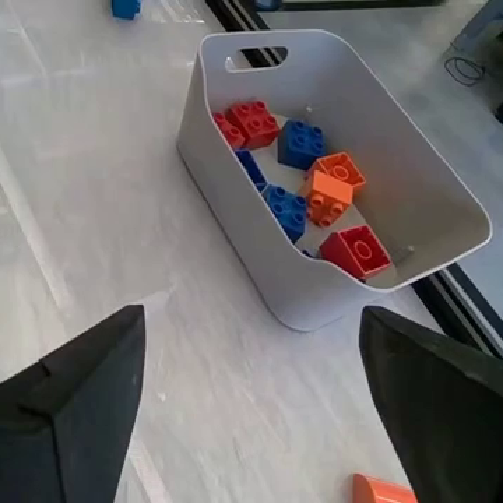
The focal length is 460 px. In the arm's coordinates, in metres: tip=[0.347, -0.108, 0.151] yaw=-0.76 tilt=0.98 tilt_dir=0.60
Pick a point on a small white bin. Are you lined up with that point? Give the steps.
Small white bin: pixel (424, 214)
Going straight down, the gripper lands at: (139, 448)
Gap right in the picture ≈ 0.184 m
Gap up in the picture ≈ 0.159 m
Picture right, in the arm's axes = (cos(yaw), sin(yaw)) = (cos(-0.76), sin(-0.76)) = (0.725, -0.689)
Picture up, in the arm's axes = (-sin(yaw), cos(yaw)) = (0.689, 0.725)
Move = gap right × picture right + gap up × picture up = 0.184 × (0.725, -0.689) + 0.159 × (0.689, 0.725) = (0.243, -0.012) m
Target = tip + move = (0.347, -0.108) + (0.243, -0.012) = (0.590, -0.120) m
Distance to move = √(0.243² + (-0.012)²) = 0.243 m
Lined up (within 0.02 m)? 0.243 ≥ 0.02, so no
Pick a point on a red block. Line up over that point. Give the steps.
Red block: pixel (352, 249)
Going straight down, the gripper lands at: (139, 448)
Gap right in the picture ≈ 0.116 m
Gap up in the picture ≈ 0.116 m
Picture right, in the arm's axes = (cos(yaw), sin(yaw)) = (cos(-0.76), sin(-0.76)) = (0.725, -0.689)
Picture up, in the arm's axes = (-sin(yaw), cos(yaw)) = (0.689, 0.725)
Move = gap right × picture right + gap up × picture up = 0.116 × (0.725, -0.689) + 0.116 × (0.689, 0.725) = (0.164, 0.004) m
Target = tip + move = (0.347, -0.108) + (0.164, 0.004) = (0.511, -0.104) m
Distance to move = √(0.164² + 0.004²) = 0.164 m
Lined up already (within 0.02 m)? 0.164 ≥ 0.02, so no
